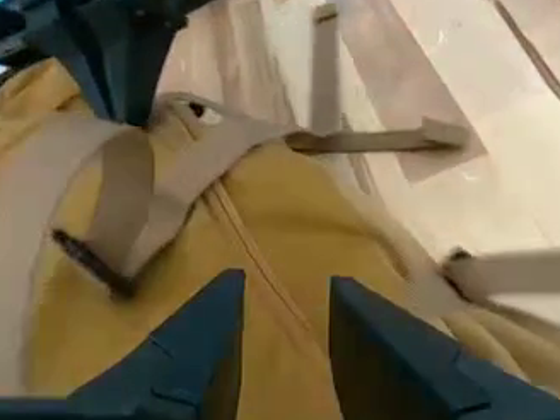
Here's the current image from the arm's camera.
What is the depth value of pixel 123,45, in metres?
0.280 metres.
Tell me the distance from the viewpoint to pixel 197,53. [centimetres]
52.4 centimetres.
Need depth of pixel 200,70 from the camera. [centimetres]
50.6 centimetres.
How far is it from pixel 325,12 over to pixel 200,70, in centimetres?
12.3 centimetres.
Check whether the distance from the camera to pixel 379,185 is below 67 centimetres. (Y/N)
Y.
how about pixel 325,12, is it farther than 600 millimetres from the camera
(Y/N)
N.
